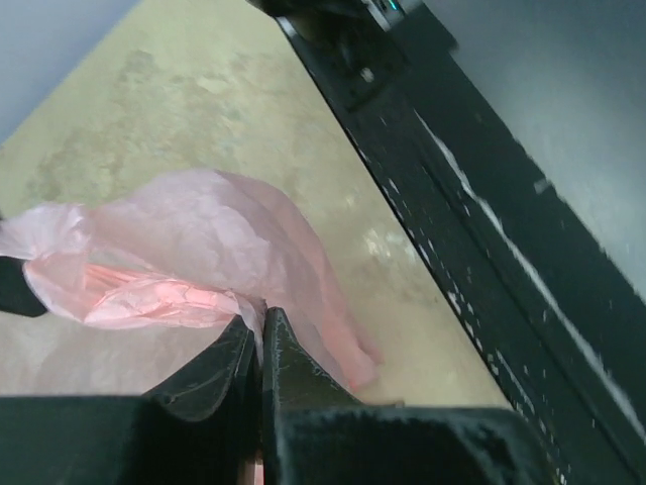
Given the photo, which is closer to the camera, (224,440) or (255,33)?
(224,440)

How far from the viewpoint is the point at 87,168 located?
23.05 inches

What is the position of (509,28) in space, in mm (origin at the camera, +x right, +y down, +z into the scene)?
(158, -182, 381)

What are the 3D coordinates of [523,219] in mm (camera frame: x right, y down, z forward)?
(155, -18, 349)

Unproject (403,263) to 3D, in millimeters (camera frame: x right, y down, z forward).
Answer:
(69, 18, 387)

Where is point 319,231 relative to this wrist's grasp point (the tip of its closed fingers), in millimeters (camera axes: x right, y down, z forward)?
(16, -36, 277)

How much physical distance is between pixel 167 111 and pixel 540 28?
1.360 feet

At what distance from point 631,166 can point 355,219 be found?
0.21 meters

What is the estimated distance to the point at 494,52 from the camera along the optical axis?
38.2cm

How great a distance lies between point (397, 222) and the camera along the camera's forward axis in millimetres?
396

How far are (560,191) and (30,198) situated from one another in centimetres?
68.9

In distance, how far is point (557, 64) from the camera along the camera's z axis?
361 millimetres

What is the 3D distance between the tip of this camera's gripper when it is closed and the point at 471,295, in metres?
0.25

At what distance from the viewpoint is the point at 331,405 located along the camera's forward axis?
0.07 m

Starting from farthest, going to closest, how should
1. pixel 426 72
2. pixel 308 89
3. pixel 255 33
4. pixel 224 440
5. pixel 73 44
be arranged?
pixel 73 44, pixel 255 33, pixel 308 89, pixel 426 72, pixel 224 440

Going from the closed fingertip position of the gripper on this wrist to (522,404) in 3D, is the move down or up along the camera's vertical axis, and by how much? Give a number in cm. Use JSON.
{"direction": "down", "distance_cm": 9.4}

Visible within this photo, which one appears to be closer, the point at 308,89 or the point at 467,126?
the point at 467,126

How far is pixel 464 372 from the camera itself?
0.35 m

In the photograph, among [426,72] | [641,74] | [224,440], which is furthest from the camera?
[426,72]

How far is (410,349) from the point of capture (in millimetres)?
371

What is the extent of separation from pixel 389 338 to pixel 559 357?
0.414 feet

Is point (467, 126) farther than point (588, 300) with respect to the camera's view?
Yes

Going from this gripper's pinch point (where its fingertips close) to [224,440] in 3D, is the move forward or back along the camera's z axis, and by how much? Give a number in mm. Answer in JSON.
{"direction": "back", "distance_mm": 87}

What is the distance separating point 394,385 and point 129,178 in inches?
16.21

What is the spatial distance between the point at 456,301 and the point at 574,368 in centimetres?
9.1

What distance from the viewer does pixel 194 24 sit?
550 millimetres

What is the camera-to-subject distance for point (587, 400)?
1.027 ft
